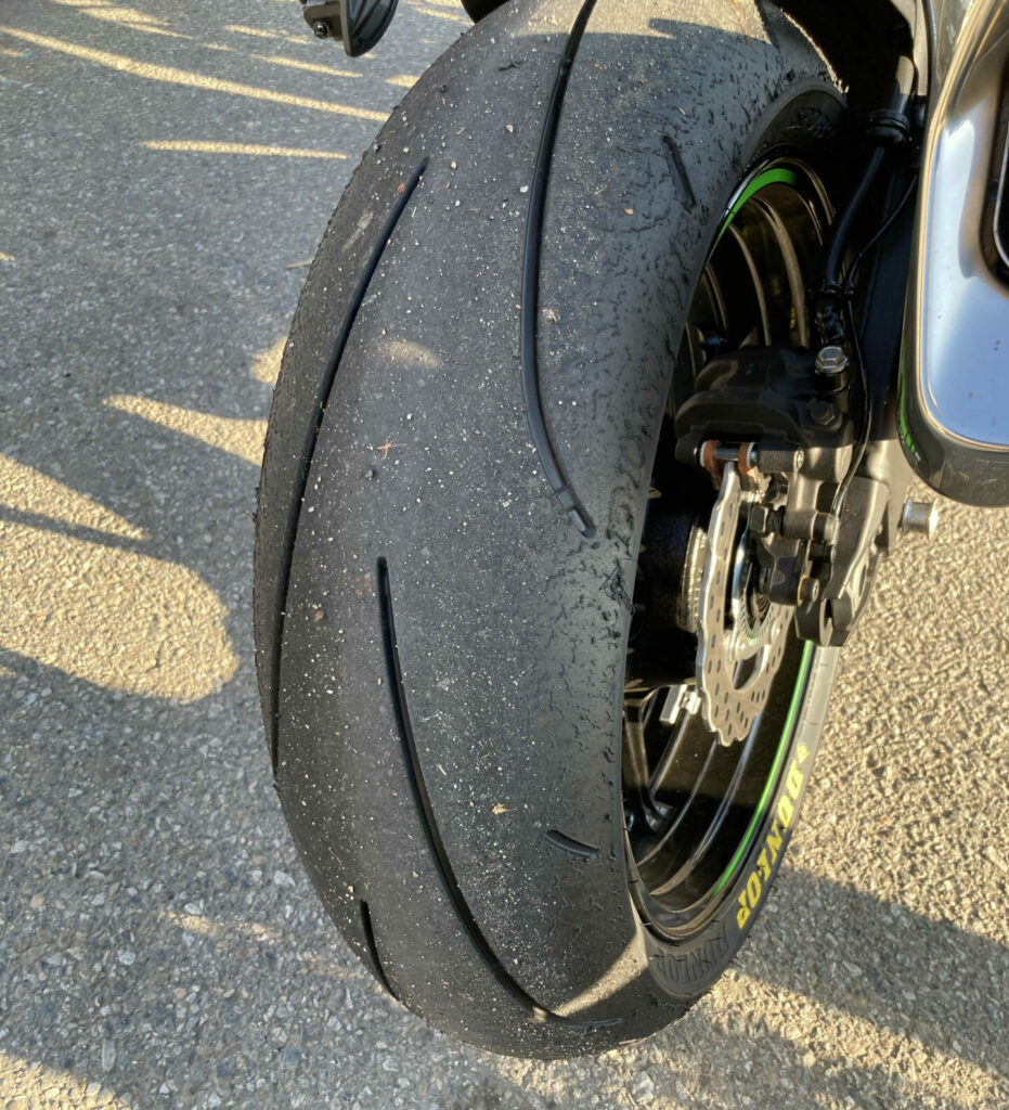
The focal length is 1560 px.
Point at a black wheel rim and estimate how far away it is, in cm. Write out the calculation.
Location: (660, 714)
Edges: (672, 937), (766, 159)
Size in the image = sqrt((766 - 672)^2 + (937 - 159)^2) = 784 px
True size ≈ 49.1 cm
Depth = focal length * true size / size in the image = 1560 * 49.1 / 784 = 97.7 cm
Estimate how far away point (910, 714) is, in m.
1.16
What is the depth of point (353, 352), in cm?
74.6
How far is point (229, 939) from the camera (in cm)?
104.4
